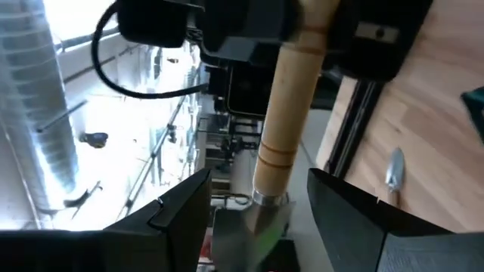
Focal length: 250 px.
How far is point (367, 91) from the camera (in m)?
0.552
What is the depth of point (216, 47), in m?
0.149
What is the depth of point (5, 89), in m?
1.875
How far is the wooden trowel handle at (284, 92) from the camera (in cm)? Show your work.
Physical size ≈ 1.6 cm
Opposite edges: (271, 89), (310, 100)
Size in the image = √((310 − 271)² + (100 − 89)²) = 41 px
Depth = focal length × physical size / size in the image = 250 × 1.6 / 41 = 9.8 cm
